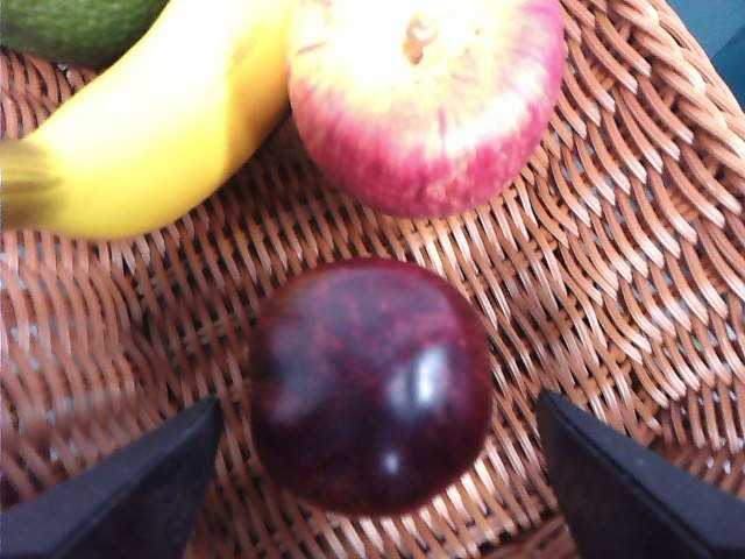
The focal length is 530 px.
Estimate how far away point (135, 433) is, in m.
0.142
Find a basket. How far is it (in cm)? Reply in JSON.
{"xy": [604, 281], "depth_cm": 16.1}
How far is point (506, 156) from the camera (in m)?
0.119
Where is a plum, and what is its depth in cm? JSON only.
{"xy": [369, 384], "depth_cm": 9.9}
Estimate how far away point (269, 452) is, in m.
0.108
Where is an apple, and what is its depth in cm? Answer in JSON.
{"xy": [424, 100], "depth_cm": 11.5}
